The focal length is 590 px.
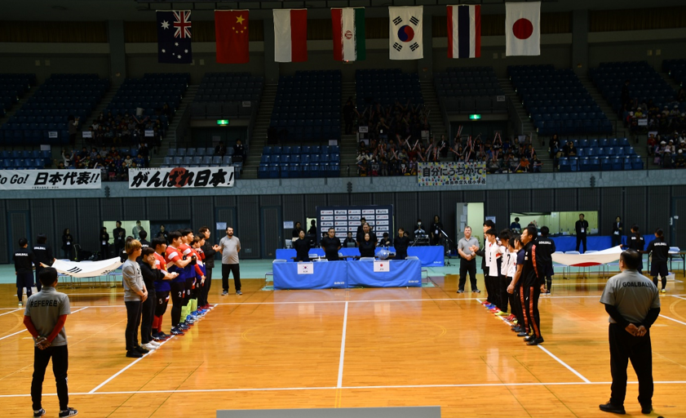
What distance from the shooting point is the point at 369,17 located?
33531 millimetres

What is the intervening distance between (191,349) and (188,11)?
15746mm

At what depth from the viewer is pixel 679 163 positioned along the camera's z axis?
24938 millimetres

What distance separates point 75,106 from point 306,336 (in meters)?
24.6

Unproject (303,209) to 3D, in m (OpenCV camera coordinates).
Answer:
(-1.74, 0.02, 26.06)

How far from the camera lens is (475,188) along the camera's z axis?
25516mm

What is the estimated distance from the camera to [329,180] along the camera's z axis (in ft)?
84.4

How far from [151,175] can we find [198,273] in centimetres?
1438

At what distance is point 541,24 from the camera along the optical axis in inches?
1337

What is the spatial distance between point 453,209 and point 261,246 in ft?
28.6

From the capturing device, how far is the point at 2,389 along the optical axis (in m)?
8.25

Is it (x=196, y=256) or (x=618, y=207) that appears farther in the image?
(x=618, y=207)

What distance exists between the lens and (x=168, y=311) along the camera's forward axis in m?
14.2

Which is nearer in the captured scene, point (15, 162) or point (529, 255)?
point (529, 255)

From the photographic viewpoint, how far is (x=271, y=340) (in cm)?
1093

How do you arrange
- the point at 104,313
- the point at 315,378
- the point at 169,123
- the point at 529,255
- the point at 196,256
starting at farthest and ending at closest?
1. the point at 169,123
2. the point at 104,313
3. the point at 196,256
4. the point at 529,255
5. the point at 315,378

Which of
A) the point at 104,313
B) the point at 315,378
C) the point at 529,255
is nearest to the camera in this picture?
the point at 315,378

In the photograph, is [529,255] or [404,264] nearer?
[529,255]

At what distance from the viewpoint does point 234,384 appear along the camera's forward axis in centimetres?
823

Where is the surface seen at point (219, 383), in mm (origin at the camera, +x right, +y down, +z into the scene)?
(-1740, 2461, 8289)

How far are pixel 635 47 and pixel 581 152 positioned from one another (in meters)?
12.0

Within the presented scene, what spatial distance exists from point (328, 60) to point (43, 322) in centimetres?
2936

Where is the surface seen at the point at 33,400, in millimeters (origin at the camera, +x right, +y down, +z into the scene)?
(-3701, 2290, 7023)
